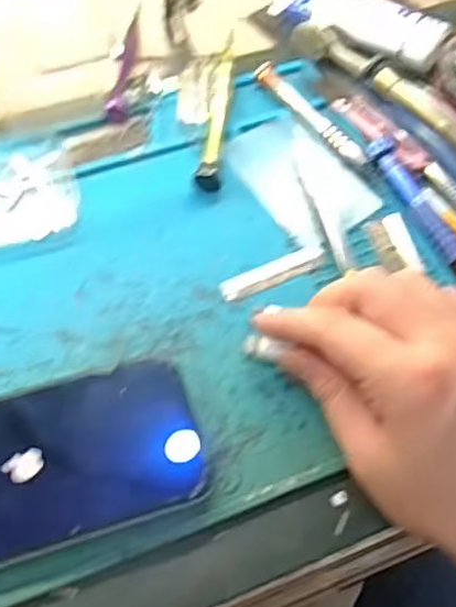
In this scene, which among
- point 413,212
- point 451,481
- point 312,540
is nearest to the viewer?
point 451,481

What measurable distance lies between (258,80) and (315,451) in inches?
9.10

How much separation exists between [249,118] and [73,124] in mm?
102

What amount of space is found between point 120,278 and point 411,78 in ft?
0.732

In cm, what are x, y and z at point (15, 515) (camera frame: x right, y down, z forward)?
(-8.8, 8.8, 28.8)

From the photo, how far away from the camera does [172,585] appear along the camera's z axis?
284 mm

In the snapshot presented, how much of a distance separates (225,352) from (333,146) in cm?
14.4

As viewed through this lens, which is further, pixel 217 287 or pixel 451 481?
pixel 217 287

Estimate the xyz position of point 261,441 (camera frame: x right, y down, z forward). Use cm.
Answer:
(1.5, 6.3, 31.5)

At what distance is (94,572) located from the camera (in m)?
0.285

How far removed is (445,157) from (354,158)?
5.2cm

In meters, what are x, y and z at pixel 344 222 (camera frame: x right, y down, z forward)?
(0.062, -0.043, 0.376)

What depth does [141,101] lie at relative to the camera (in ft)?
1.356

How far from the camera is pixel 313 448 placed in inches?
12.37

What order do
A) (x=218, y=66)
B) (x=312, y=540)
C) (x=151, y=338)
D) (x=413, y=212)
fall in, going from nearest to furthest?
(x=312, y=540) → (x=151, y=338) → (x=413, y=212) → (x=218, y=66)

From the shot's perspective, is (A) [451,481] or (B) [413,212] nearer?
(A) [451,481]

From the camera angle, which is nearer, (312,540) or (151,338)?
(312,540)

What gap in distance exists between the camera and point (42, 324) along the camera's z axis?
34.5 cm

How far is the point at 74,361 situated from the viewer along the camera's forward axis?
1.098 ft

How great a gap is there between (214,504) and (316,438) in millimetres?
55

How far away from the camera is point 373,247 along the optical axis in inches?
14.65

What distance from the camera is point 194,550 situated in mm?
292

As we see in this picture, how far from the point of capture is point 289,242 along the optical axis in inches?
14.63
